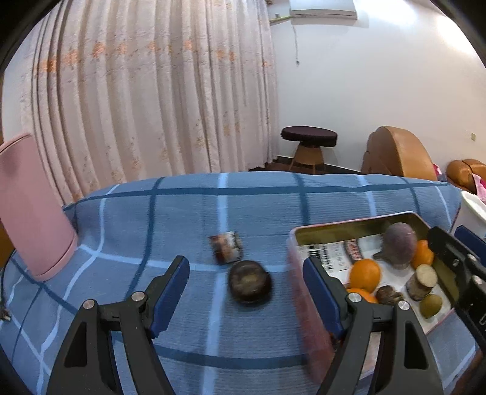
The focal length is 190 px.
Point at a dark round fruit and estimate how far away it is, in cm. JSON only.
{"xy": [250, 285], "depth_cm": 15.4}
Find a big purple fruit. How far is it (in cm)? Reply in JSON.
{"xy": [398, 245], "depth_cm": 15.5}
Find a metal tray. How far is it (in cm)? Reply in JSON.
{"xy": [358, 223], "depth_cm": 18.5}
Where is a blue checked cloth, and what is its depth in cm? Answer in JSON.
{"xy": [182, 219], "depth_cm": 23.7}
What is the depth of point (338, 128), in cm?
197.3
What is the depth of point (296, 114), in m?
2.12
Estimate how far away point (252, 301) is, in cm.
15.2
